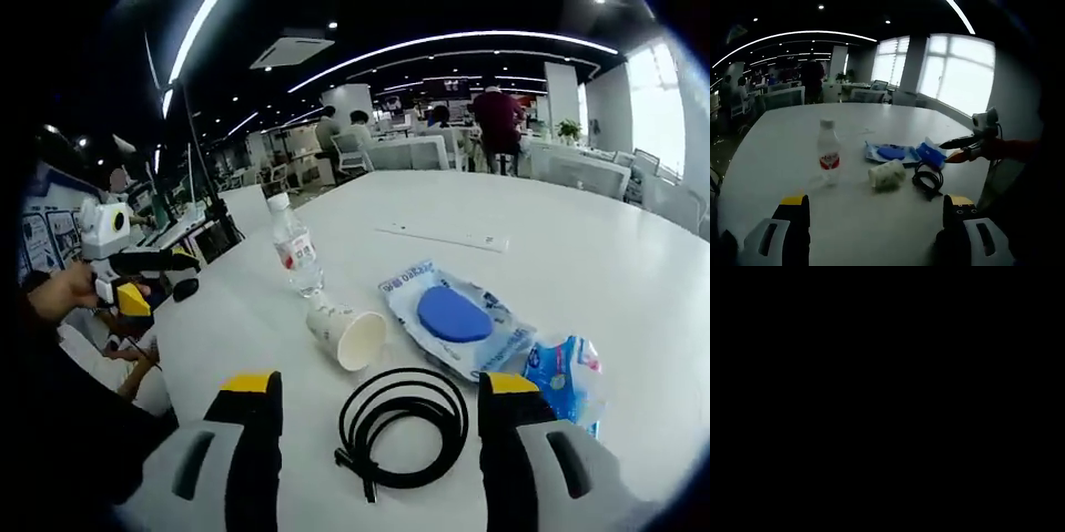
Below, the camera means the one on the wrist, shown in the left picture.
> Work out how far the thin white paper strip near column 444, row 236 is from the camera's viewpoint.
0.499 meters.
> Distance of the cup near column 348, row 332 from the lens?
0.246 meters.
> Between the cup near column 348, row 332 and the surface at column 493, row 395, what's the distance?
0.186 meters.
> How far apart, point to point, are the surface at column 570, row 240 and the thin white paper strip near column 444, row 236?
0.313 meters.
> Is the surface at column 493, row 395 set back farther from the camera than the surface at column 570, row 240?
No.
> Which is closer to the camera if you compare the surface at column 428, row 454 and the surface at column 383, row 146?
The surface at column 428, row 454.
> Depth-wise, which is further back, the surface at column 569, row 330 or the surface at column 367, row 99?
The surface at column 367, row 99.
